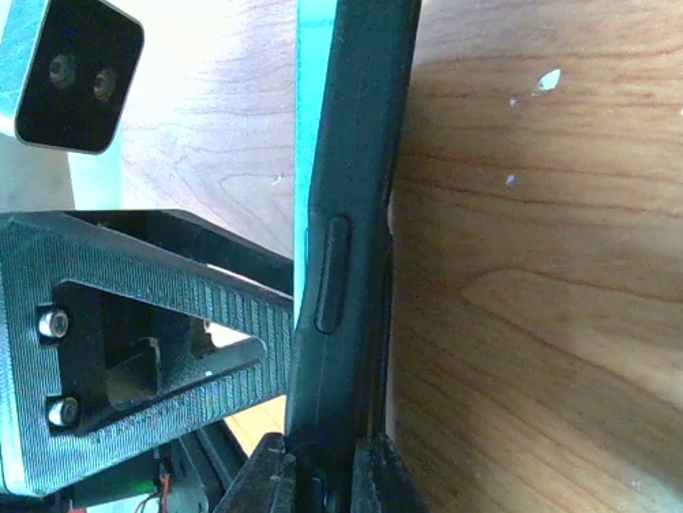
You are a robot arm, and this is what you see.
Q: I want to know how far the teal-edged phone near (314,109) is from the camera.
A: 8.6 cm
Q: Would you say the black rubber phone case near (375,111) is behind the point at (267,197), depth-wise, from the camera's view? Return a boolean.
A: false
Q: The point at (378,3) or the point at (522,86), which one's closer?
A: the point at (378,3)
